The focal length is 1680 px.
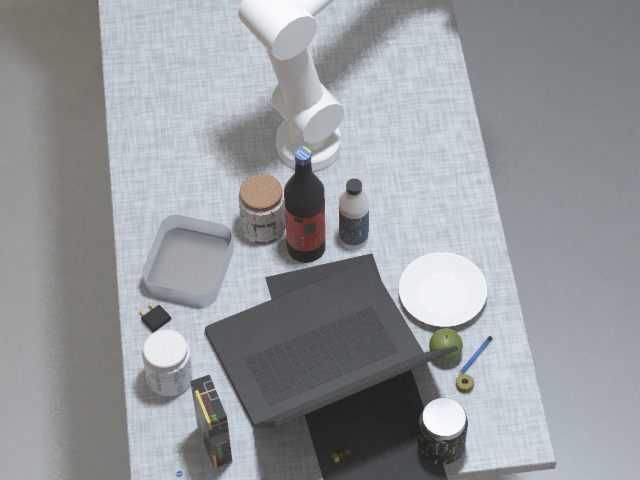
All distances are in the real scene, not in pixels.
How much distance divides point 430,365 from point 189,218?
0.555m

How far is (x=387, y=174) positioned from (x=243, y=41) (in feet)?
1.524

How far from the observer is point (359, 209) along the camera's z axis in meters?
3.180

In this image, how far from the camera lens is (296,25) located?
301.0cm

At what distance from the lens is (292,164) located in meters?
3.384

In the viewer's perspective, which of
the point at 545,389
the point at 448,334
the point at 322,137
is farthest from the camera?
the point at 545,389

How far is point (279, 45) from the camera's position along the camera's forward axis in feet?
9.911

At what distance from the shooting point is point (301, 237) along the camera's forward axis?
319.7 centimetres

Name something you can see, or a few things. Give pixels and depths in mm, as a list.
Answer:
- box (211, 421): 2881 mm
- jar (167, 363): 3020 mm

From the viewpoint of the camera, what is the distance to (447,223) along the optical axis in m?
3.316

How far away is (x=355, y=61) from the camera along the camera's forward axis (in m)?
3.554

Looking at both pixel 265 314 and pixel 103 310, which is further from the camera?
pixel 103 310

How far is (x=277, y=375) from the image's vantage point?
3110mm

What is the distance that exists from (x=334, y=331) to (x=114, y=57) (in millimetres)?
832

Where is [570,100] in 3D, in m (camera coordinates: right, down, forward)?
(0.665, -0.370, 4.470)

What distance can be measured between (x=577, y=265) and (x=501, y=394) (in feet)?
3.739

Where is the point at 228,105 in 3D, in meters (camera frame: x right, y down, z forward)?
(-0.190, -0.279, 3.491)
